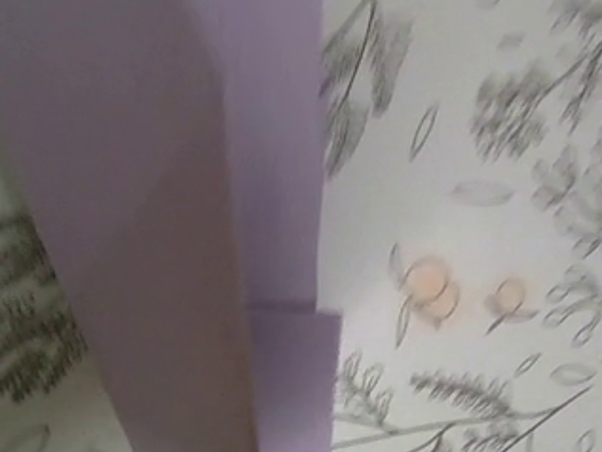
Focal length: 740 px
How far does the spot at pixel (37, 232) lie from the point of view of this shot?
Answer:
Around 12.5cm.
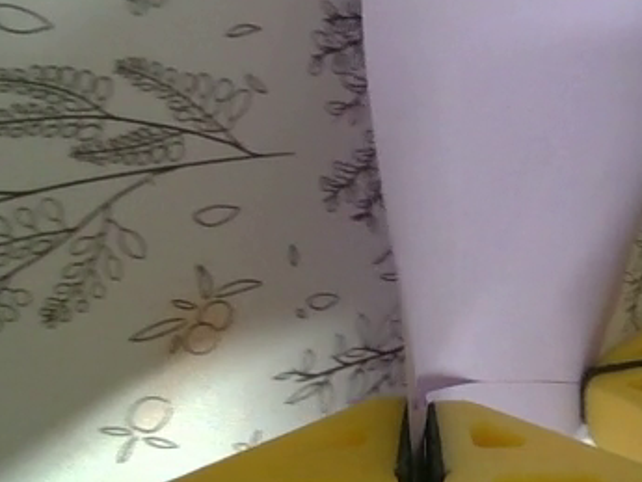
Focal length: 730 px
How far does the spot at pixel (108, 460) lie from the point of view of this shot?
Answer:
Around 11.2cm.
